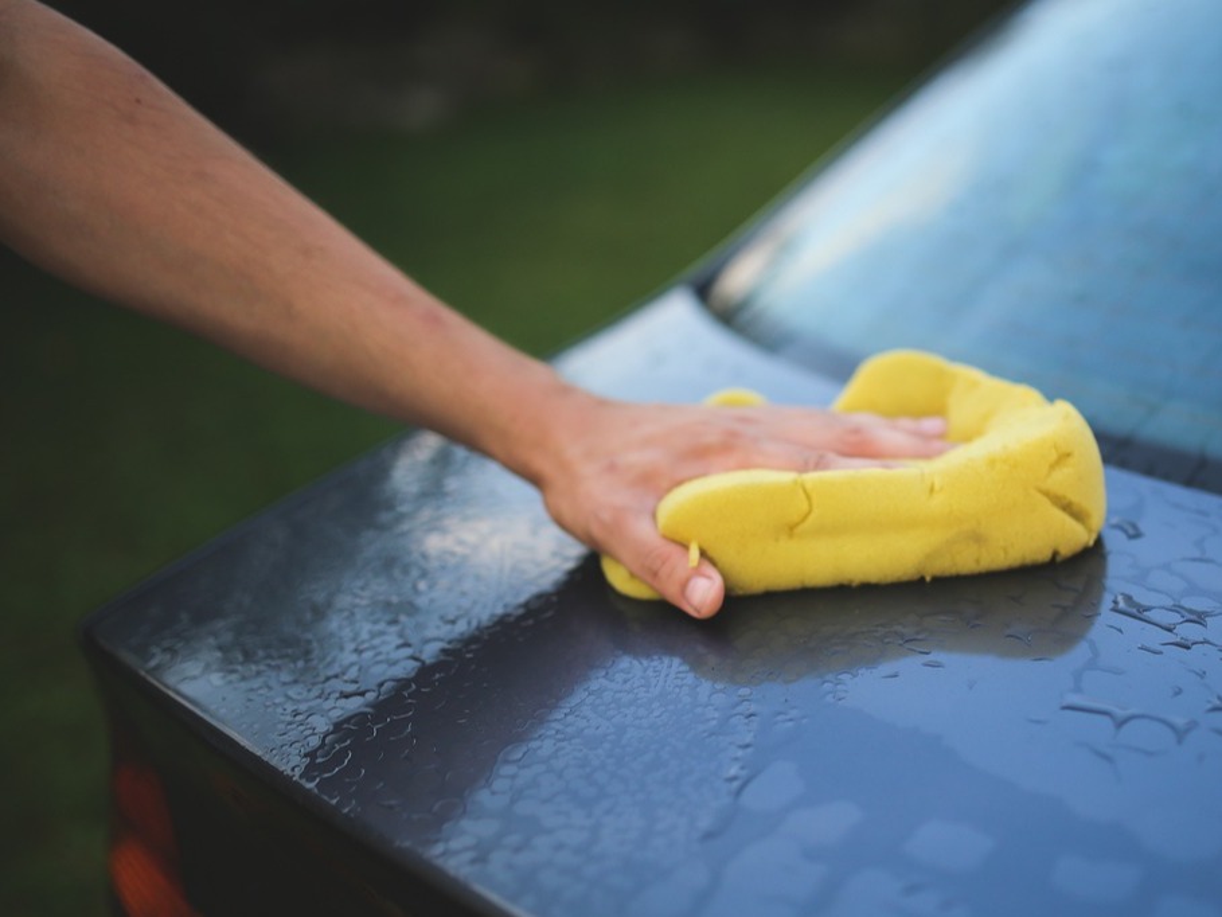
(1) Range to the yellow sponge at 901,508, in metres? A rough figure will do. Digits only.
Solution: 0.63
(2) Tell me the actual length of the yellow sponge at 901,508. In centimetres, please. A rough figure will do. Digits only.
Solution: 20
